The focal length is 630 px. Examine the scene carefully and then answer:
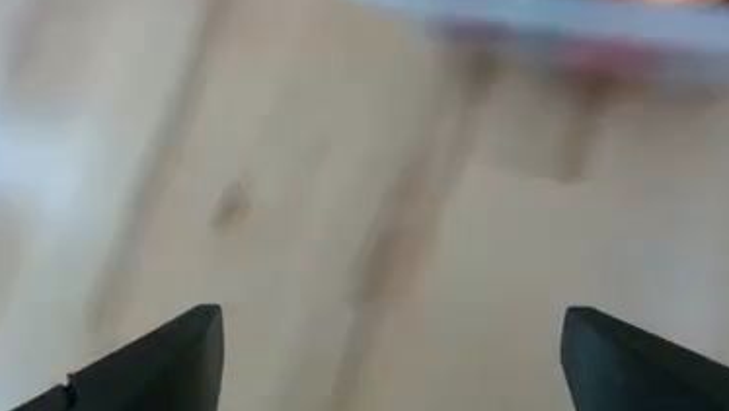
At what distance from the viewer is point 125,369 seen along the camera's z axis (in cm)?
7.7

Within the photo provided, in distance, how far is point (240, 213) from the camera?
256 mm

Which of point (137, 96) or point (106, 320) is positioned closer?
point (106, 320)

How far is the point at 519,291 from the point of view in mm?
221

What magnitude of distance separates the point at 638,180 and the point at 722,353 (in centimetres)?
6.1

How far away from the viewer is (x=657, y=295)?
21.0 centimetres

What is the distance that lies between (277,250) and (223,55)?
3.65 inches

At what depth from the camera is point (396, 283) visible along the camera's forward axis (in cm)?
23.3

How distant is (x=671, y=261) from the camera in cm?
21.1

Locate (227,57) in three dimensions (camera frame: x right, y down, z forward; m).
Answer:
(-0.060, -0.065, 0.275)

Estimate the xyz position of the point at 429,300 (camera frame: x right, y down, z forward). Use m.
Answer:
(0.023, 0.034, 0.228)

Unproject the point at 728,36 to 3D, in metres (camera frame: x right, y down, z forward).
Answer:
(0.087, -0.041, 0.156)

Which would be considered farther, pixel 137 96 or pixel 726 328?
pixel 137 96

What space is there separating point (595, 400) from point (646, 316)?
0.13 meters

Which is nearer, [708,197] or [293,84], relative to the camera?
[708,197]

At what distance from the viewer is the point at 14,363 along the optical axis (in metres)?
0.27

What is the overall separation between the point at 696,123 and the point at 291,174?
147 mm

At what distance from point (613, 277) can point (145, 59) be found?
218 millimetres

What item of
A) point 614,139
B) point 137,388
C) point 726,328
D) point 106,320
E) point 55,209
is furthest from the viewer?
point 55,209

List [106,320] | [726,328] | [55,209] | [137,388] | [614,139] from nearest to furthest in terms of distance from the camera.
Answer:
1. [137,388]
2. [726,328]
3. [614,139]
4. [106,320]
5. [55,209]

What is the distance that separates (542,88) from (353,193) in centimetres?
8.0

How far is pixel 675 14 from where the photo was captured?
0.533 ft

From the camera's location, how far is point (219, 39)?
0.28 m
